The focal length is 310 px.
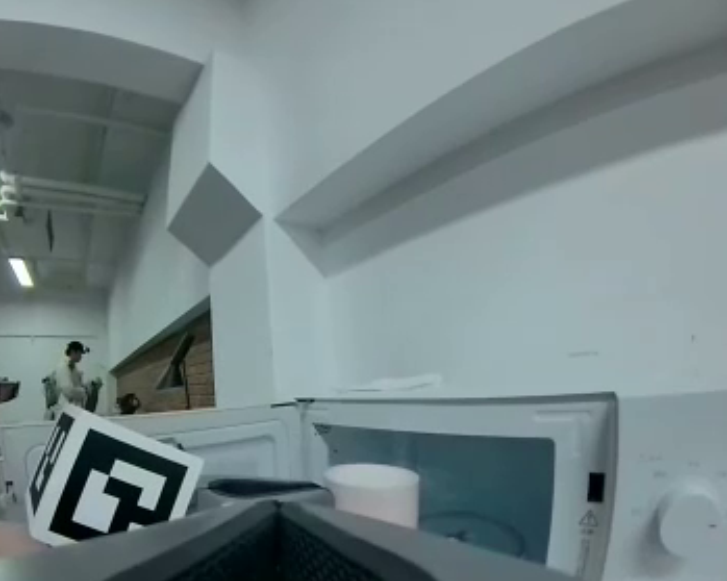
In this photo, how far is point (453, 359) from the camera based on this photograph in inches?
24.73

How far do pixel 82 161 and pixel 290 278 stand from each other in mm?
3178

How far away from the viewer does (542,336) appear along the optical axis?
526 mm

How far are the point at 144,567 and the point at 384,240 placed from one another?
770 millimetres

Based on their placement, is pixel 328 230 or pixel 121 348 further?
pixel 121 348

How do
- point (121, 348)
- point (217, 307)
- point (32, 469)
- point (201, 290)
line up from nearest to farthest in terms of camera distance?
point (32, 469) < point (217, 307) < point (201, 290) < point (121, 348)

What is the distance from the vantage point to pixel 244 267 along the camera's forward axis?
34.14 inches

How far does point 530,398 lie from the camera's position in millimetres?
225

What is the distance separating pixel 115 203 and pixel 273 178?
2703 millimetres

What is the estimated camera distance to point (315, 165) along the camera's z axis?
732 mm

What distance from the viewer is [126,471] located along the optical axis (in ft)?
0.316

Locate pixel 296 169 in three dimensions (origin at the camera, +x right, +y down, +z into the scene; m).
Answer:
(-0.159, -0.311, 0.786)

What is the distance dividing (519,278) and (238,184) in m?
0.691

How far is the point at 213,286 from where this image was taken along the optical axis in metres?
1.033

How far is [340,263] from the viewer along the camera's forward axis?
2.872ft

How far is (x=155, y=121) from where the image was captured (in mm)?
2145

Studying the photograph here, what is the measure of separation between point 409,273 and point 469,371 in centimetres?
24.9

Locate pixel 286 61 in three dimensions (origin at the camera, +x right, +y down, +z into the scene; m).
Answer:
(-0.201, -0.726, 0.890)

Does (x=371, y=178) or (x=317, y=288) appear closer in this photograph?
(x=371, y=178)

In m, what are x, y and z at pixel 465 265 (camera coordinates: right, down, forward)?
(0.201, -0.051, 0.639)

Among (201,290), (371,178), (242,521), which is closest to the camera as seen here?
(242,521)

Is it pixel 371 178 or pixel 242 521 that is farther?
pixel 371 178

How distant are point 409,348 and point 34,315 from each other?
20.593 ft
